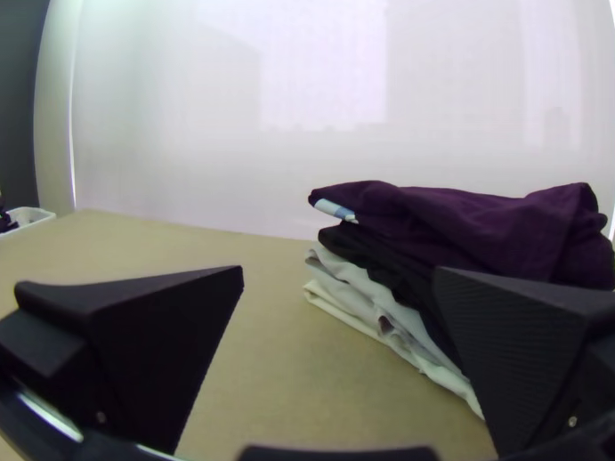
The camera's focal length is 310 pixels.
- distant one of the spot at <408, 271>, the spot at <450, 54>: The spot at <450, 54>.
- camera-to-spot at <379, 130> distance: 62 cm.
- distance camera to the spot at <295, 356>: 28 cm.
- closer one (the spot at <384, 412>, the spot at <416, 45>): The spot at <384, 412>.
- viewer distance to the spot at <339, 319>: 34 cm.
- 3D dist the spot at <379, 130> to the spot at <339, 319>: 44 cm.
